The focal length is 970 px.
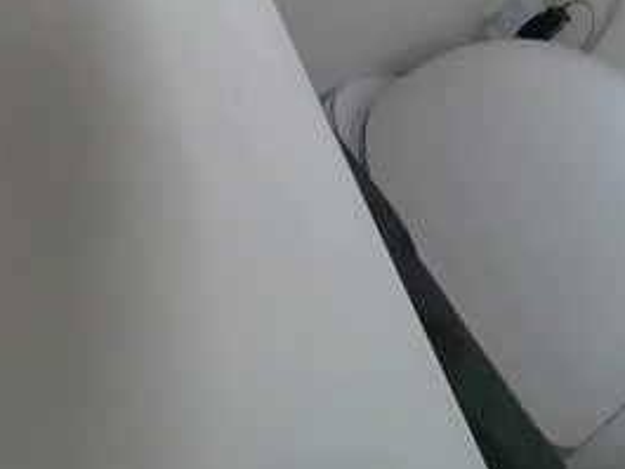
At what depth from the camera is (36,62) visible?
57 mm

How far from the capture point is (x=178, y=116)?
0.06 metres

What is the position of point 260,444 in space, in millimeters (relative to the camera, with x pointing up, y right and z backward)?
(-13, -3, -63)

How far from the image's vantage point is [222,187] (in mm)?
63

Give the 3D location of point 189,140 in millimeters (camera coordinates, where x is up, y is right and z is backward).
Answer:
(6, -8, -61)

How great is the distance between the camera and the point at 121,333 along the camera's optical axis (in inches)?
2.33

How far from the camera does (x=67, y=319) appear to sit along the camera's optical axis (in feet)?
0.19

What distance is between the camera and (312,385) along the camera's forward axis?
0.07 metres

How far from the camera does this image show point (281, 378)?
0.211 ft

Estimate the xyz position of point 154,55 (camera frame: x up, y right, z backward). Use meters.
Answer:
(0.011, -0.010, -0.060)

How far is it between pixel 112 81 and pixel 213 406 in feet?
0.07

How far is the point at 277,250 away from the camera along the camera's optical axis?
0.07 metres

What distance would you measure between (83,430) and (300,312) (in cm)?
1.6

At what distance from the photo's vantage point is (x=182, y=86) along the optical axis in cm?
6.2

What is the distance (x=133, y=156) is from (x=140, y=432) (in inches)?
0.66
